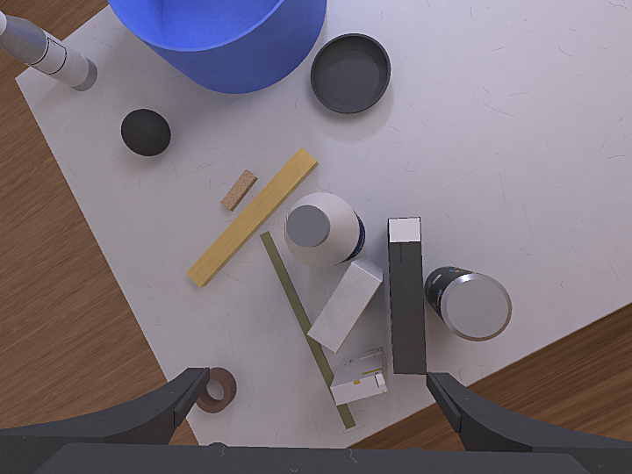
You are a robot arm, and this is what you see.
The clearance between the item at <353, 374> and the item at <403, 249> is 1.1 cm.
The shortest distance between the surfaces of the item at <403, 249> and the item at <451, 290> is 1.0 cm.
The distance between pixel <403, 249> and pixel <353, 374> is 13.4 cm.
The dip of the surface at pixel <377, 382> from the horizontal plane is 0°.
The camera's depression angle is 79°.
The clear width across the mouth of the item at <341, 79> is 8.7 cm.
